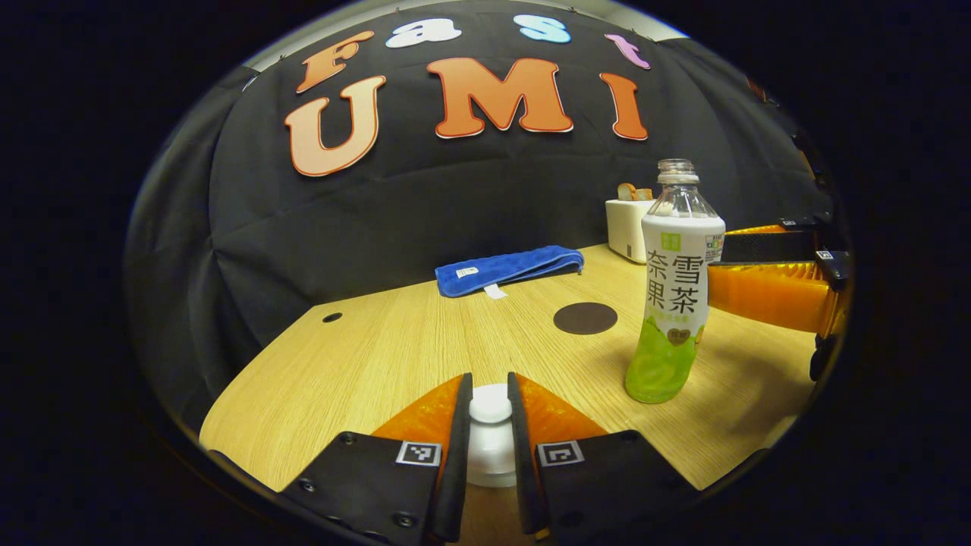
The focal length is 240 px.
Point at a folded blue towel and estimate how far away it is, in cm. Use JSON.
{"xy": [507, 268], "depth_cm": 59.0}
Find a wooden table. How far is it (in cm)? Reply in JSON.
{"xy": [379, 356], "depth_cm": 33.2}
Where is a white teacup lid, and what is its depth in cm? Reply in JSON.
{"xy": [490, 447], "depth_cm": 8.2}
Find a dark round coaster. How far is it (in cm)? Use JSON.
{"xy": [585, 318], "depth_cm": 34.2}
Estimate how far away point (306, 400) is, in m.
0.22
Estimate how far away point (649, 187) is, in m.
0.61
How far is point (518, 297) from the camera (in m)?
0.48
